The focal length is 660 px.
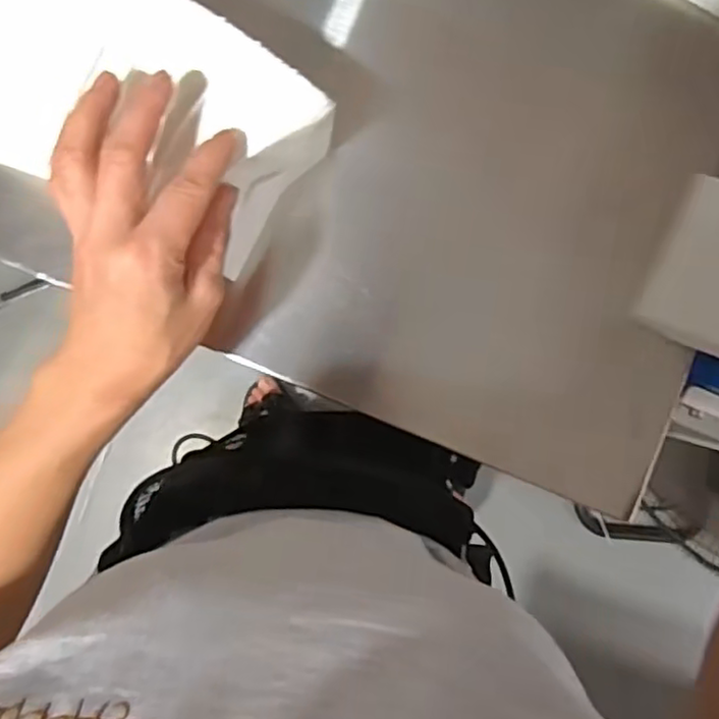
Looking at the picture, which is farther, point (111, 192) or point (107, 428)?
point (107, 428)

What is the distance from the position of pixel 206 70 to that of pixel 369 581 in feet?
0.873

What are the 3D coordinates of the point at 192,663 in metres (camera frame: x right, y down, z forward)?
(-0.054, 0.098, 0.229)

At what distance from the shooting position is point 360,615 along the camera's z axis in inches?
9.98

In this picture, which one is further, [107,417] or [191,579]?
[107,417]

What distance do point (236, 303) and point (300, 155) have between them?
0.600 feet

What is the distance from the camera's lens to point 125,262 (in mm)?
300

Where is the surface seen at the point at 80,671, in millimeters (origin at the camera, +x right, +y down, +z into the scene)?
(-87, 97, 223)

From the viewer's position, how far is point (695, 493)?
1.242 meters

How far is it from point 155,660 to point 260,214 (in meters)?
0.286

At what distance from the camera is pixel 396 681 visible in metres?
0.229

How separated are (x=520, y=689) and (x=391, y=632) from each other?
49 millimetres

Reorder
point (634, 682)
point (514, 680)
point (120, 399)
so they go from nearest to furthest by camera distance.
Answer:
point (514, 680)
point (120, 399)
point (634, 682)

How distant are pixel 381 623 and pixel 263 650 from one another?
4.3 centimetres

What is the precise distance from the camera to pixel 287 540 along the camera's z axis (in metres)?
0.325

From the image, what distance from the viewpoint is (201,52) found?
1.126 feet

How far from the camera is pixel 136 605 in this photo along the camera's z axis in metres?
0.241

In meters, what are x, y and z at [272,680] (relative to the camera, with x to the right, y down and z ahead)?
(-0.028, 0.104, 0.228)

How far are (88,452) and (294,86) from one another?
0.216m

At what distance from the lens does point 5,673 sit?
221 mm

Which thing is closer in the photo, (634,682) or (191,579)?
(191,579)

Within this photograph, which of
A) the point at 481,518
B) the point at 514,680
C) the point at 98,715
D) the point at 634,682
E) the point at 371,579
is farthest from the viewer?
the point at 481,518

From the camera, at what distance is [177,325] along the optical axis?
0.326m
